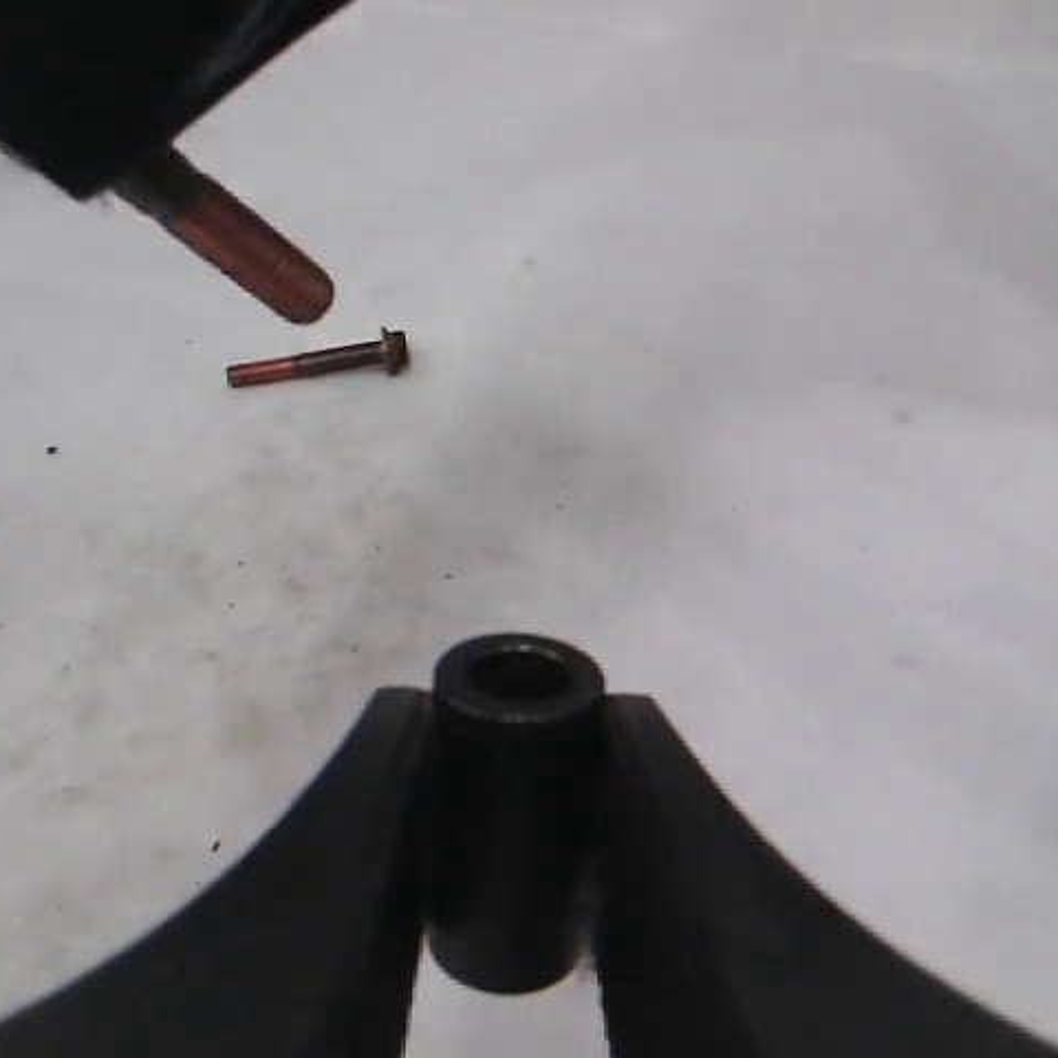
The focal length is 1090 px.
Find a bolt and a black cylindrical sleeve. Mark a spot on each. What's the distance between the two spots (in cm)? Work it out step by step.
Bolt: pixel (239, 228), depth ≈ 14.8 cm
Black cylindrical sleeve: pixel (514, 814), depth ≈ 10.6 cm
Difference in the image plane ≈ 7.6 cm
Depth difference = 14.8 - 10.6 = 4.2 cm
Straight-line distance = √(difference in the image plane² + depth difference²) = √(7.6² + 4.2²) = 8.7 cm
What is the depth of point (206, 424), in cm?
42.7
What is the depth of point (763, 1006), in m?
0.06
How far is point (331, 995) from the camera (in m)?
0.06
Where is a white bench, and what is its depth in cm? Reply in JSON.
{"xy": [790, 441], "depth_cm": 40.7}
